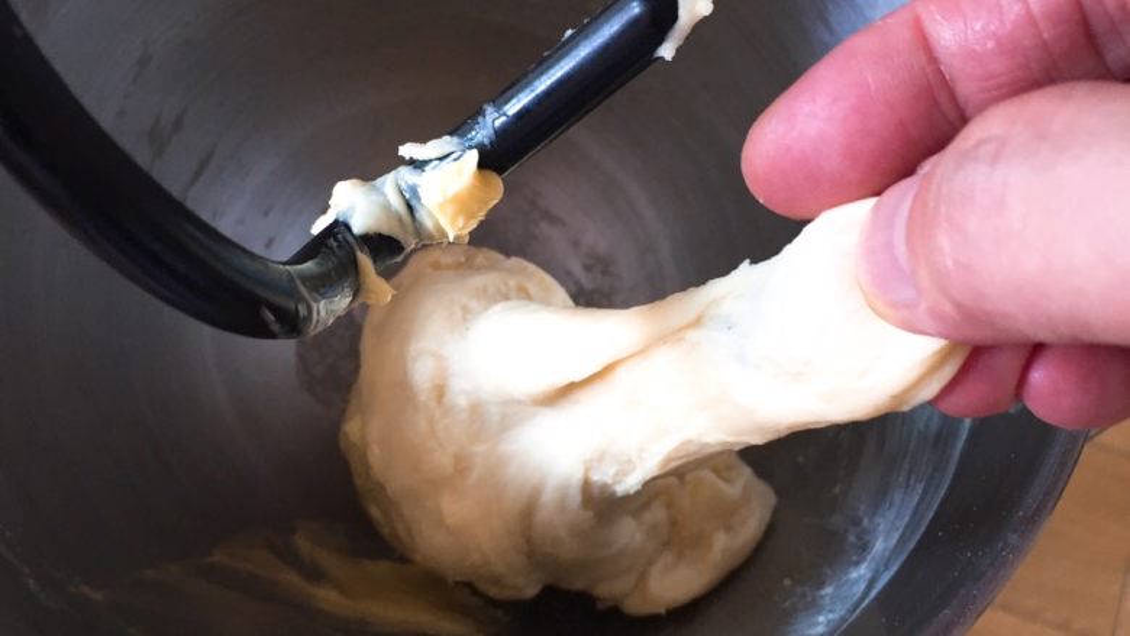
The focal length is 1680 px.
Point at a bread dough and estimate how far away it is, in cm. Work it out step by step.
Position in the image: (612, 415)
Edges: (351, 467), (964, 349)
Apparent span = √((964 − 351)² + (467 − 349)²) = 624 px
Actual span ≈ 13.0 cm
Distance from the camera = focal length × actual span / apparent span = 1680 × 13.0 / 624 = 35.0 cm
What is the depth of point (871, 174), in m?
0.323
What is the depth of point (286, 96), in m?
0.392
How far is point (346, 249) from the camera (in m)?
0.297
